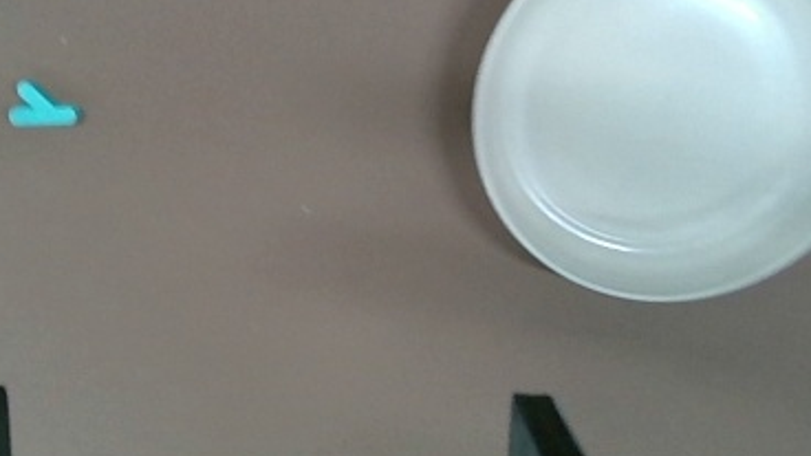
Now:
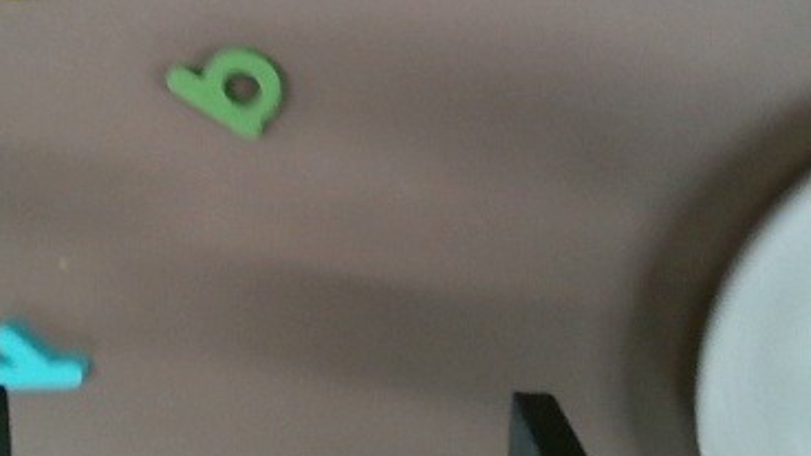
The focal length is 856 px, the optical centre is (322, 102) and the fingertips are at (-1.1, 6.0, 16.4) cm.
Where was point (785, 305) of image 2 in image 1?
[531, 65]
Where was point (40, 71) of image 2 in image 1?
out of view
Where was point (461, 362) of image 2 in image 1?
[326, 106]
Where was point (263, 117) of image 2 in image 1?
out of view
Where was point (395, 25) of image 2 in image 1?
out of view
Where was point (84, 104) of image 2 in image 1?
out of view
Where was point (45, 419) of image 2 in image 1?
[53, 150]
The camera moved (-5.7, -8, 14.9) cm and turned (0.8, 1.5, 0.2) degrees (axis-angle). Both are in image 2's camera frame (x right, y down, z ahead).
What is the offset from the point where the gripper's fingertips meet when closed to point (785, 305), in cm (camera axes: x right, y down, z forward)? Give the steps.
Same point in image 1: (531, 65)
Lens distortion: small
Corrected for the turn = (531, 65) rotated by (-0.8, -1.5, -0.2) degrees = (507, 76)
Shift in x = 507 - 785 = -278 px
Pixels from centre = 507 - 322 = 185 px
Depth = (focal length * move right - pixels from centre * move ahead) / shift = (856 * (-5.7) - 185 * 14.9) / (-278) = (-4879.2 - 2756.5) / (-278) = -7635.7 / (-278) = 27.5 cm
Right of the camera = (x - centre x) * depth / focal length = (785 - 322) * 27.5 / 856 = 14.9 cm
Down from the camera = (y - centre y) * depth / focal length = (305 - 102) * 27.5 / 856 = 6.5 cm
From the fingertips = (right, down, depth) - fingertips = (14.9, 6.5, 27.5) - (-1.1, 6.0, 16.4) = (16.0, 0.5, 11.1) cm
If I closed now, would that point be between the fingertips? no
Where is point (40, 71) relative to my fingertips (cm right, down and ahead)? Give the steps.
Same point in image 1: out of view, so can't triangulate
Depth ~ 26.7 cm
Right of the camera = (x - centre x) * depth / focal length = (40 - 322) * 26.7 / 856 = -8.8 cm
Down from the camera = (y - centre y) * depth / focal length = (71 - 102) * 26.7 / 856 = -1.0 cm
From the fingertips = (right, down, depth) - fingertips = (-8.8, -1.0, 26.7) - (-1.1, 6.0, 16.4) = (-7.7, -7.0, 10.3) cm
If I closed now, would that point be between the fingertips? no
